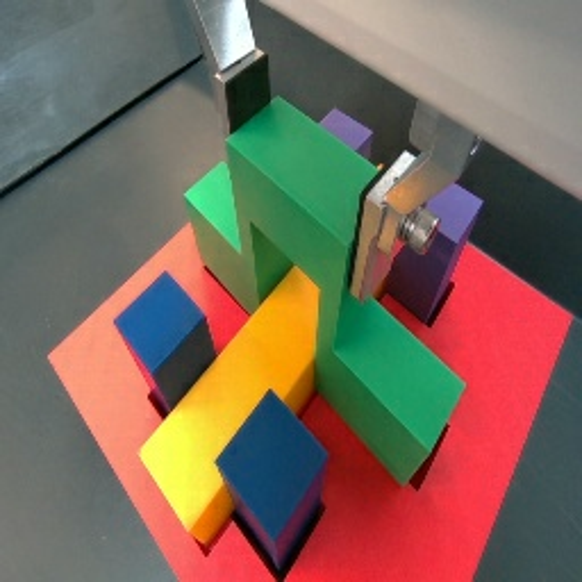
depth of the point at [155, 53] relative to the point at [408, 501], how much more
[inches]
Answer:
10.2
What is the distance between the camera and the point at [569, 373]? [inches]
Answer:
10.2
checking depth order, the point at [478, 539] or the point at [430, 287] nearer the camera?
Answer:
point at [478, 539]
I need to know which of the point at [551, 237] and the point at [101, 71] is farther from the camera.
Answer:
point at [101, 71]
